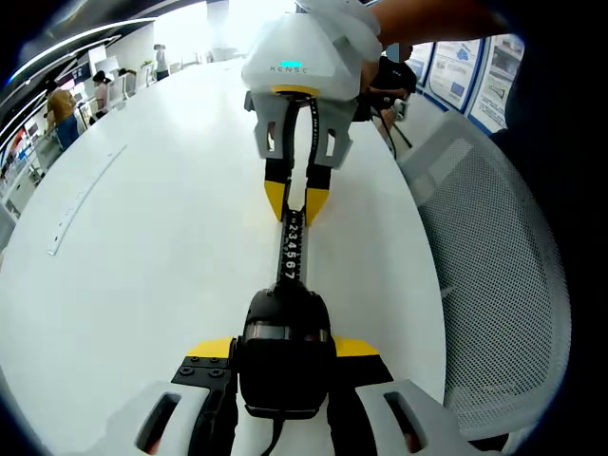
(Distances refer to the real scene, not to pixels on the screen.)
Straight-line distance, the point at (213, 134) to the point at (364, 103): 29.6 cm.
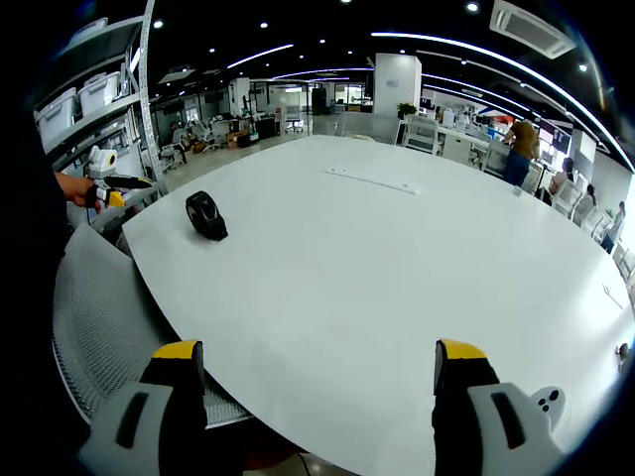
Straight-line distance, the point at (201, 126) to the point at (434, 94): 641.2 cm.
